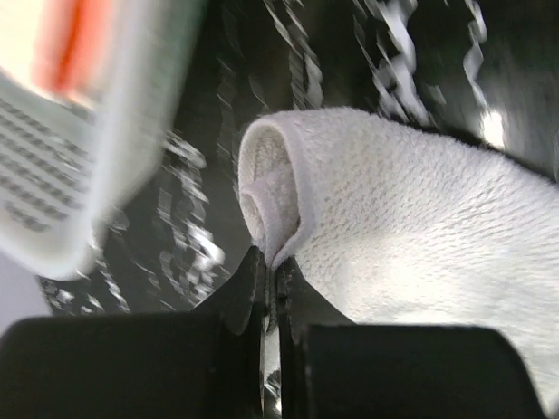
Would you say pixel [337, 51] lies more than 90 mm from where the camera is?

Yes

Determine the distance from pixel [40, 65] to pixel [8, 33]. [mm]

Around 30 mm

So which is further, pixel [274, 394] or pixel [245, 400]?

Pixel [274, 394]

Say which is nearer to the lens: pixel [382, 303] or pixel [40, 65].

Pixel [40, 65]

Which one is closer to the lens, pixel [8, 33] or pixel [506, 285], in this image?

Pixel [8, 33]

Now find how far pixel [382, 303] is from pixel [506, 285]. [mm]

Around 72 mm

